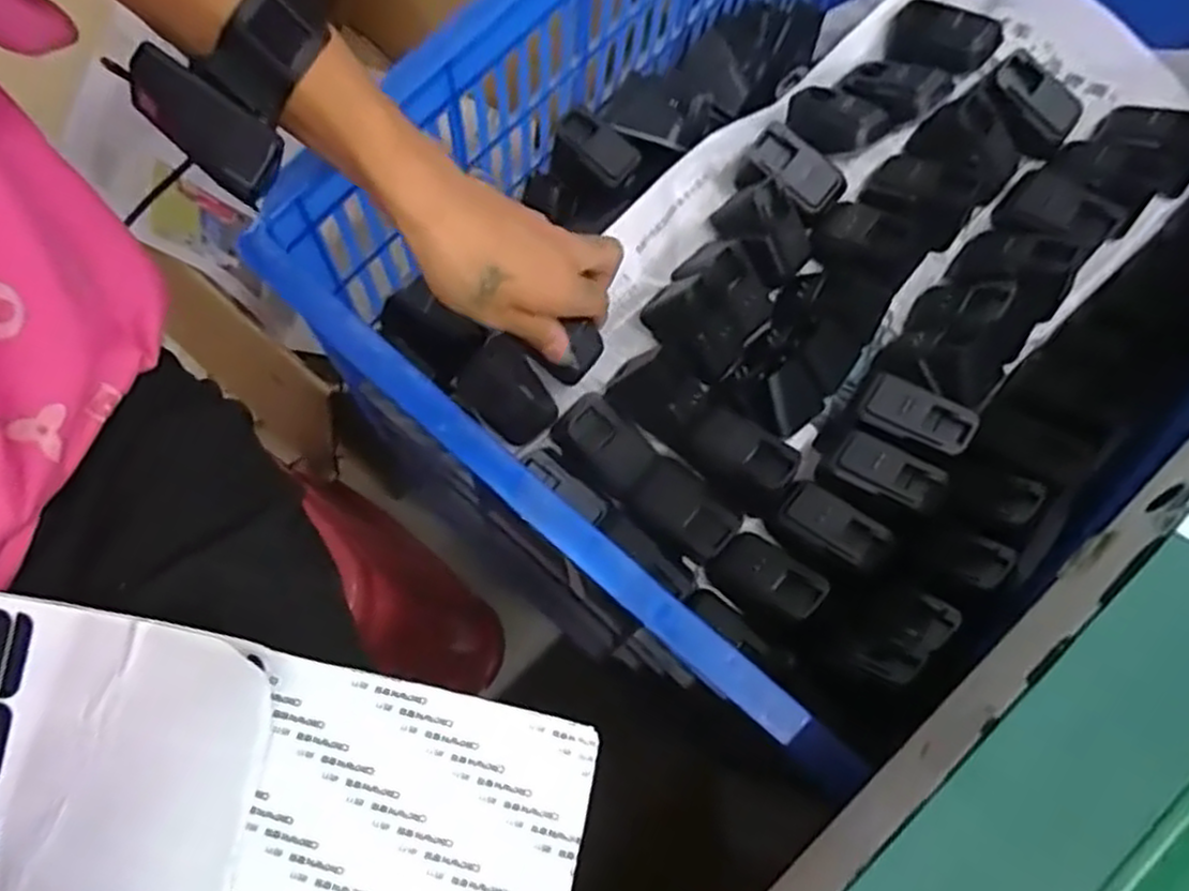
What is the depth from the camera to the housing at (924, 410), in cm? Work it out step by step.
Edge pixels: (861, 393), (970, 440)
True size across the view ≈ 7.1 cm
Size in pixels = √((970 − 861)² + (440 − 393)²) = 119 px
Focal length ≈ 780 px
Distance = focal length × true size / size in pixels = 780 × 7.1 / 119 = 46.5 cm
